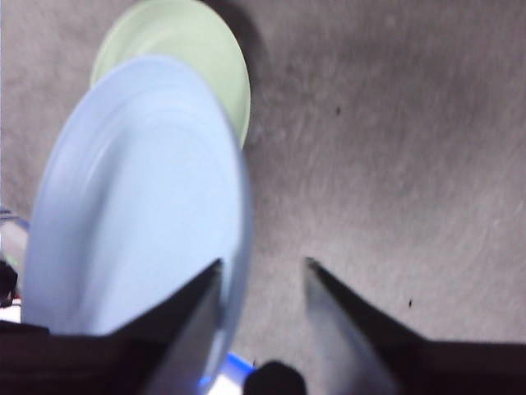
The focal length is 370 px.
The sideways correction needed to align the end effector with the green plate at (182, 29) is 8.6 centimeters left.
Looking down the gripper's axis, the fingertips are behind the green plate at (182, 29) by 28.9 centimeters.
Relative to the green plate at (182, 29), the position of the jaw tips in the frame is lower.
